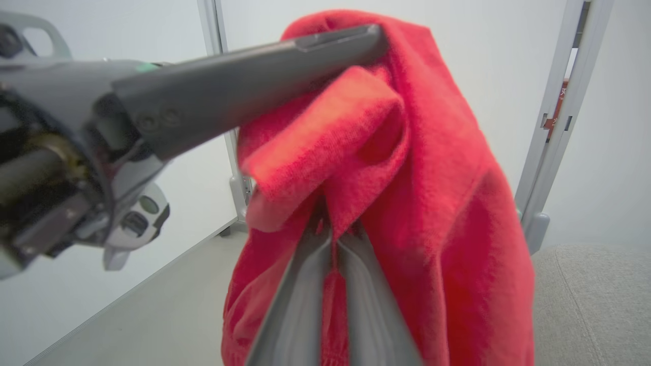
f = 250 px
Q: Tell me the distance between the camera and the surface at (231, 253). Answer in inches.
A: 36.6 inches
Q: How far are the surface at (79, 302) and the surface at (480, 44) from each other in inches?
A: 45.3 inches
Q: Tell me: the surface at (89, 336) or the surface at (380, 39), which is nearer the camera?
A: The surface at (380, 39)
Q: What's the distance between the surface at (380, 39) and the surface at (102, 342) in inches?
A: 37.3 inches
Q: What's the length of the vector from the surface at (583, 235) to the surface at (231, 253) in inches?
A: 42.8 inches
Q: From the camera, how far is the surface at (583, 235) in inches?
A: 25.0 inches
